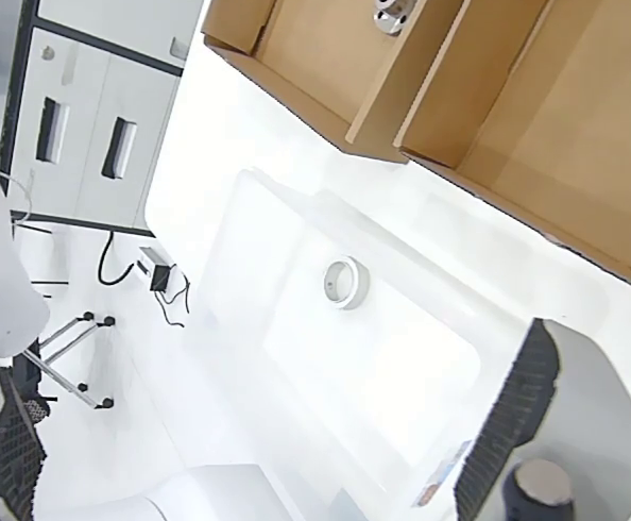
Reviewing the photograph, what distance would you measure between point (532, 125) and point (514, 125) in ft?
0.044

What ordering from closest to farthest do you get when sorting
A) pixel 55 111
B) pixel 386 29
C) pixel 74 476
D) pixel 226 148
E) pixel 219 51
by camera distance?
1. pixel 386 29
2. pixel 219 51
3. pixel 226 148
4. pixel 55 111
5. pixel 74 476

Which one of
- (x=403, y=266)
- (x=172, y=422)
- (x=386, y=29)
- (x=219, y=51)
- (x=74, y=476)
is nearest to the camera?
(x=403, y=266)

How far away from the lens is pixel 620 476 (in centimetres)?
7.5

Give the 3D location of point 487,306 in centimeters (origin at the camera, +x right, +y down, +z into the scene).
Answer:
(12.1, 3.5, 37.9)

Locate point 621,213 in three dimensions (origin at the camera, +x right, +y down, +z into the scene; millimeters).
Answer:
(181, -28, 319)

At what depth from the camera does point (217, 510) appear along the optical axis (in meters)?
0.466

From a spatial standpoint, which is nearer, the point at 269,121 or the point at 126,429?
the point at 269,121

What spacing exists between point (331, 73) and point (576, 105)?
0.259m

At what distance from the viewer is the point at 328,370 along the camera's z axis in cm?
48.7

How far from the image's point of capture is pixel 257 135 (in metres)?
0.629

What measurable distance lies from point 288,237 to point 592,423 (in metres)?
0.447

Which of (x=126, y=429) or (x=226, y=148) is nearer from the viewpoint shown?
(x=226, y=148)

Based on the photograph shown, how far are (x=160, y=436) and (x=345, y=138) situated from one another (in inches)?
97.68

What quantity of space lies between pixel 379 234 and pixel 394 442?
0.598 ft

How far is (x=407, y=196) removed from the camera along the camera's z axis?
44.7 centimetres

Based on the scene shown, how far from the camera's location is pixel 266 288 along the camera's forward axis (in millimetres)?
541

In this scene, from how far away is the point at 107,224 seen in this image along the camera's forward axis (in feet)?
3.474

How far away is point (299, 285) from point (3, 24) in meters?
0.826

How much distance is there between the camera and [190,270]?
72.6cm

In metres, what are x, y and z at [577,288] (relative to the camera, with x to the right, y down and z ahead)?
(0.164, 0.019, 0.333)

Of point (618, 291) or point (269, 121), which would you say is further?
point (269, 121)

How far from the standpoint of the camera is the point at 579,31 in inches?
14.04
